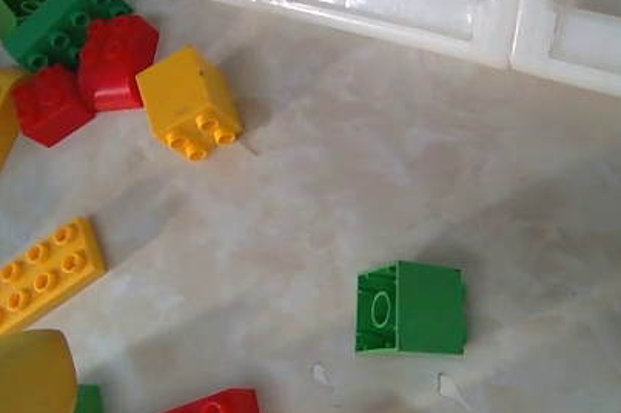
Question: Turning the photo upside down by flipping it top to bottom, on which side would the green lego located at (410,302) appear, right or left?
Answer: Right.

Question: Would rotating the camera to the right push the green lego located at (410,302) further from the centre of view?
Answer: No.

